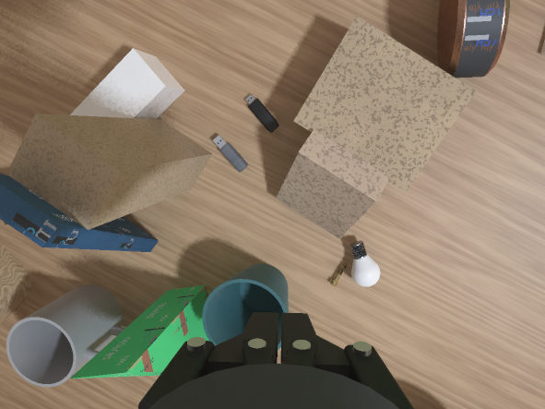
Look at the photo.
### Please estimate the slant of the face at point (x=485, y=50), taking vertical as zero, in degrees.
about 50 deg

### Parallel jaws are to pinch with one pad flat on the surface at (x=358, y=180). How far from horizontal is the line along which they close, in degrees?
about 50 deg

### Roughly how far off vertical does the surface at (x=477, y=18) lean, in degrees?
about 81 deg

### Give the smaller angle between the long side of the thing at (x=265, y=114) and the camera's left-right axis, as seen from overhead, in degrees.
about 49 deg

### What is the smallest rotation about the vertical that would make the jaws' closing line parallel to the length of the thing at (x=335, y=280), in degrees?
about 63 deg

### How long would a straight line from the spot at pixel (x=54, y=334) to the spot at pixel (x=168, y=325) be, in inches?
about 7.2 inches

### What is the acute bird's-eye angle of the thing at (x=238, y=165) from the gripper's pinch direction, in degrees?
about 46 deg

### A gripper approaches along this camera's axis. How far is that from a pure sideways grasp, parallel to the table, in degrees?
about 77 deg

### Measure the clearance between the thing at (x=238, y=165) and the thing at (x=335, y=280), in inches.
about 5.3 inches

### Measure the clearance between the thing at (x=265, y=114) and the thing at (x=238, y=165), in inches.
about 1.4 inches

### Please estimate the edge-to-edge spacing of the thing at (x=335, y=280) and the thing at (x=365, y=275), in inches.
about 0.2 inches

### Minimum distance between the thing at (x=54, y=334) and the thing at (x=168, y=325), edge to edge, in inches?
about 1.0 inches

